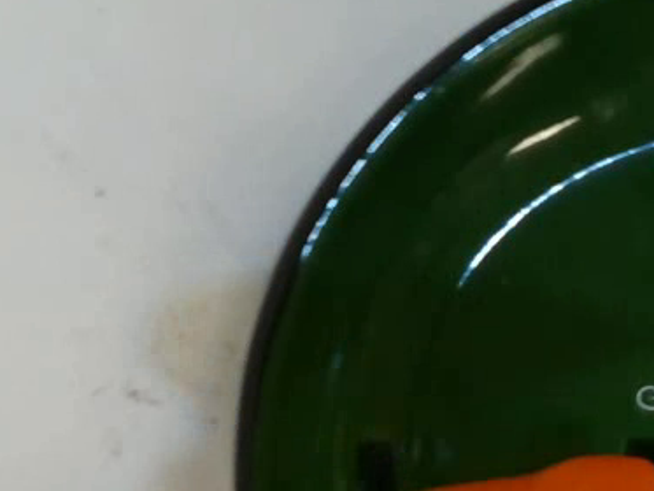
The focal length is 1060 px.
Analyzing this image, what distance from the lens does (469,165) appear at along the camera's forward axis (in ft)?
0.774

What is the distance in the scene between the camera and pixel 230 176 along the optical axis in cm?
26.4

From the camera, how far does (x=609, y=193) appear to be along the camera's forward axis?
24.0 cm

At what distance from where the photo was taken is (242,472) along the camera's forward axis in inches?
8.78

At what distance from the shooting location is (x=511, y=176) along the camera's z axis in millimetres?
239

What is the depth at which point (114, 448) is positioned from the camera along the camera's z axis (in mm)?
259

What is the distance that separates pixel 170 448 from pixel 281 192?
0.068m

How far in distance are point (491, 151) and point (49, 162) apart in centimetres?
11.3

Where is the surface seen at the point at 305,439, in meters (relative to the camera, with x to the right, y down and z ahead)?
(-0.005, 0.043, 0.232)

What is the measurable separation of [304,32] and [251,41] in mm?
13

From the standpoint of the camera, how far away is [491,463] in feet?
0.781

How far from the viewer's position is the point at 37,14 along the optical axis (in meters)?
0.278

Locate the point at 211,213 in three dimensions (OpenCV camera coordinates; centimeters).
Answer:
(-2.9, -0.8, 26.3)

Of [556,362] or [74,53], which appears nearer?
[556,362]

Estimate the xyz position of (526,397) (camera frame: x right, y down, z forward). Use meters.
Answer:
(0.045, 0.034, 0.239)

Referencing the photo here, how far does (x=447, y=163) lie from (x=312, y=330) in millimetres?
47

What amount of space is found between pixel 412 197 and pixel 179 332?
0.069m

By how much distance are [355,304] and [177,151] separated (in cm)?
6.5

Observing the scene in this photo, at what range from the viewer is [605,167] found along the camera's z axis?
239 mm

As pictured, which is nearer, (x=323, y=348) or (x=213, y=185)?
(x=323, y=348)

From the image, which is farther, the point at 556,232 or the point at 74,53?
the point at 74,53
